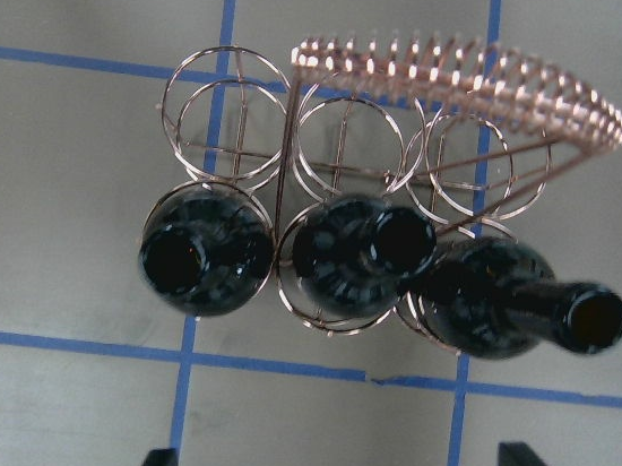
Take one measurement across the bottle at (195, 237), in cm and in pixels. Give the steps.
Actual size: about 7.5 cm
Opposite edges: (159, 201), (253, 294)
Size in pixels = sqrt((253 - 159)^2 + (294 - 201)^2) = 132 px
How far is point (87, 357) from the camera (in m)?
0.437
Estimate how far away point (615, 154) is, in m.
0.465
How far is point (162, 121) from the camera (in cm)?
43.3
